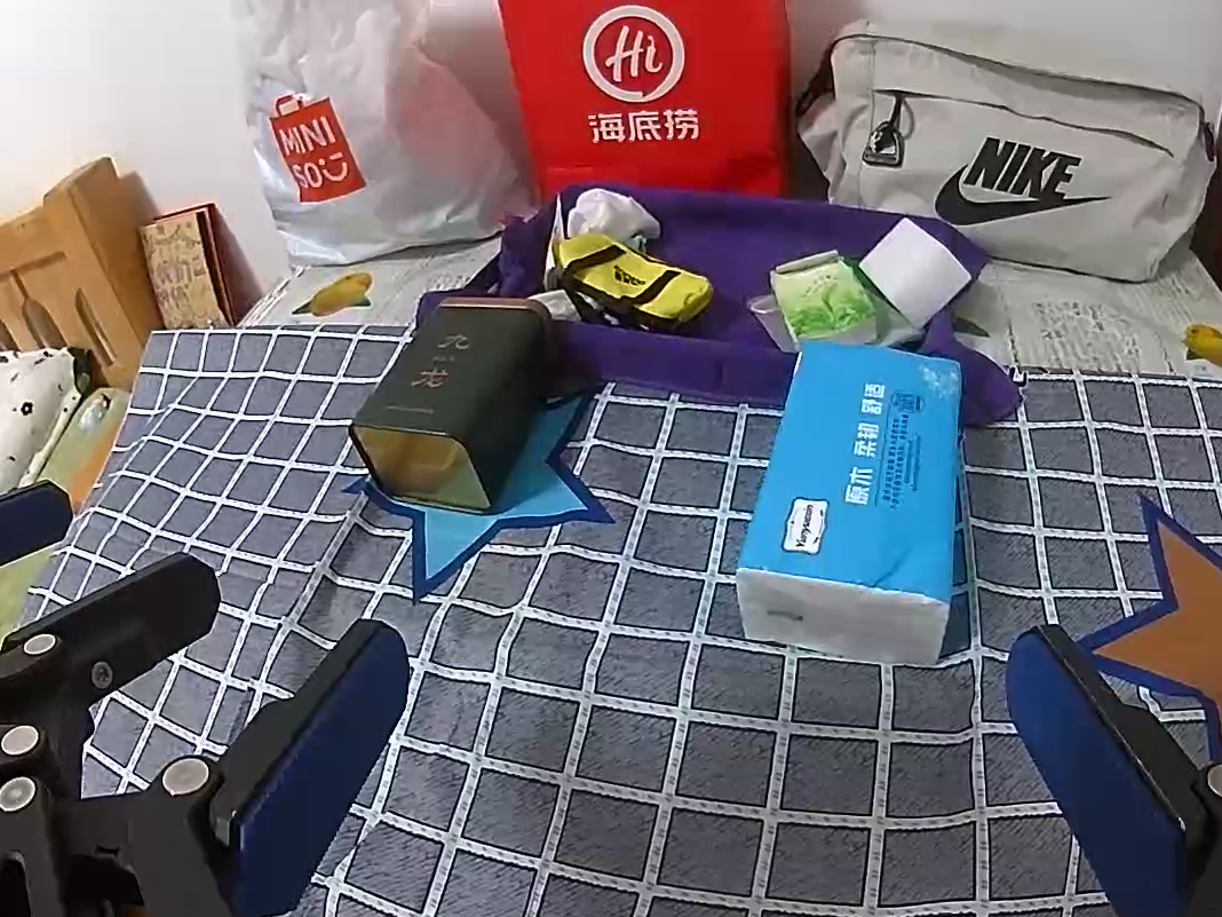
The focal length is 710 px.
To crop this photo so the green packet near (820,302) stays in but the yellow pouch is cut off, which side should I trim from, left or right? left
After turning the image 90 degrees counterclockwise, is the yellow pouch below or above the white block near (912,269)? below
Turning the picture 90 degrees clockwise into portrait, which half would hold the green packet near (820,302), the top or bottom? bottom
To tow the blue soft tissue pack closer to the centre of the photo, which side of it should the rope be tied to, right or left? left
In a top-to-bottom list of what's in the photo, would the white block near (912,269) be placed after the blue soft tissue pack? no
